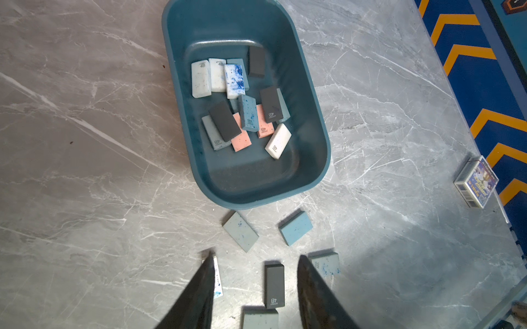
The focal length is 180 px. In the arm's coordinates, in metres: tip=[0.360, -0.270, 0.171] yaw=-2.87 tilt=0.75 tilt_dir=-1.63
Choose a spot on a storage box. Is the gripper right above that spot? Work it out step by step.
Storage box: pixel (319, 148)
Spot straight below the gripper: (224, 231)
Offset right in the picture ≈ 0.111 m
Offset up in the picture ≈ 0.097 m
Picture right, in the arm's axes = (cos(yaw), sin(yaw)) = (cos(-2.87), sin(-2.87)) = (-0.963, -0.268)
Picture up, in the arm's axes = (-sin(yaw), cos(yaw)) = (0.268, -0.963)
Move = offset right * picture right + offset up * picture up = 0.111 * (-0.963, -0.268) + 0.097 * (0.268, -0.963) = (-0.081, -0.123) m
Goal = tip + move = (0.360, -0.270) + (-0.081, -0.123) = (0.279, -0.393) m
Length of the move = sqrt((-0.081)^2 + (-0.123)^2) = 0.147 m
Lined up (within 0.02 m)? 0.147 >= 0.02, so no
